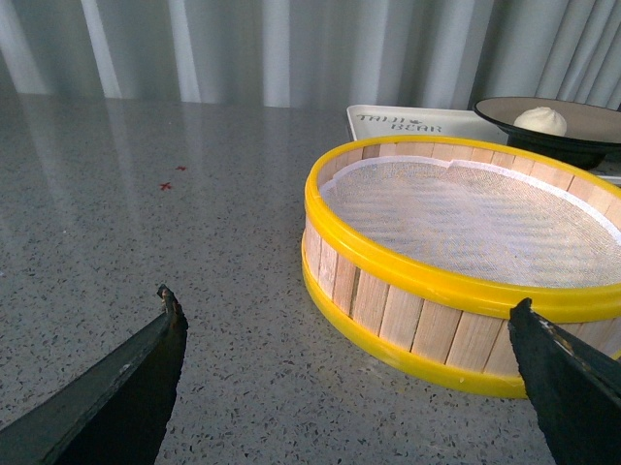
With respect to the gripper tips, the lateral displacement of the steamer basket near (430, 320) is 2.0 inches to the right.
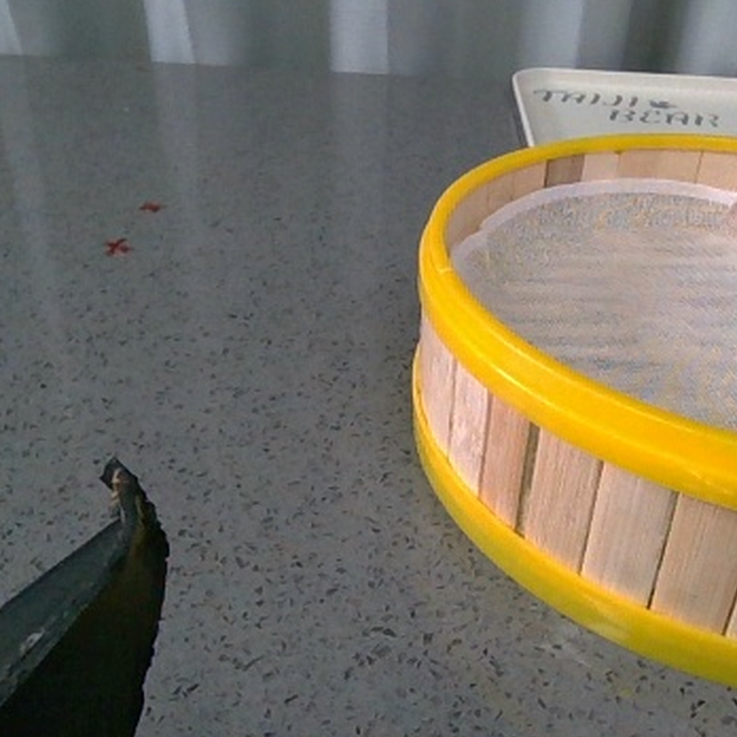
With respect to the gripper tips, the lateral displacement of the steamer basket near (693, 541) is 1.9 inches to the right.
